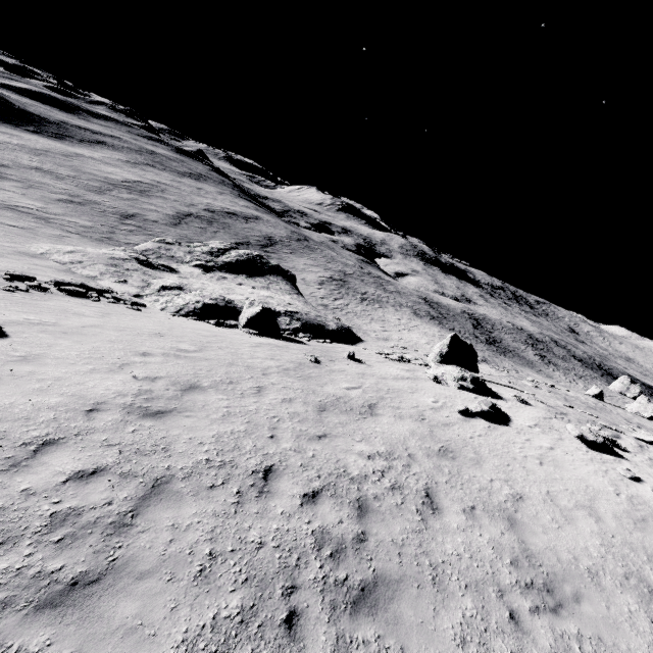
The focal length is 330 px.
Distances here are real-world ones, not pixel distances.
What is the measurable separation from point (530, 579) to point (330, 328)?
24255mm

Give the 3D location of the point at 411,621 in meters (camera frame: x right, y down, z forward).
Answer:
(1.34, 4.66, 5.15)

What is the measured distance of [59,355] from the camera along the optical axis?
365 inches

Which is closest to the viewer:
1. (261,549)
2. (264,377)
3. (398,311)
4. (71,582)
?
(71,582)

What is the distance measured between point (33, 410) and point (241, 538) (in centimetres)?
507

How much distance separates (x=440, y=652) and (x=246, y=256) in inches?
1693

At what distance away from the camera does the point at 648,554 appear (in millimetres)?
8141

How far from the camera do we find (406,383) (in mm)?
15875

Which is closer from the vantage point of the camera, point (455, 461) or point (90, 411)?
point (90, 411)

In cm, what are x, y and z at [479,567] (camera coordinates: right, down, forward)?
(306, 485, 656)

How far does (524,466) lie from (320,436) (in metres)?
6.99

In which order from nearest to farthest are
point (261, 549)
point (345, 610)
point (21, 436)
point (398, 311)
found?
point (345, 610)
point (261, 549)
point (21, 436)
point (398, 311)

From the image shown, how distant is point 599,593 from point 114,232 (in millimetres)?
54169

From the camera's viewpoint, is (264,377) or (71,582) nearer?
(71,582)

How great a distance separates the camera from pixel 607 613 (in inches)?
255

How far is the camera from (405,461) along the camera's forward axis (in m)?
9.24

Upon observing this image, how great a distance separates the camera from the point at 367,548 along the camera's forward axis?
20.1 feet

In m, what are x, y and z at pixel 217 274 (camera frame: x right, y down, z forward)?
(-12.26, -5.81, 36.84)

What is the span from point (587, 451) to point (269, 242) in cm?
7279

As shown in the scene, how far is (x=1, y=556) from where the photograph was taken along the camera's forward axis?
416 centimetres

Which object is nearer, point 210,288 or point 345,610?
point 345,610

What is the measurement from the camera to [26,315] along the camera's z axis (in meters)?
11.6

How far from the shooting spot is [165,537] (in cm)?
510
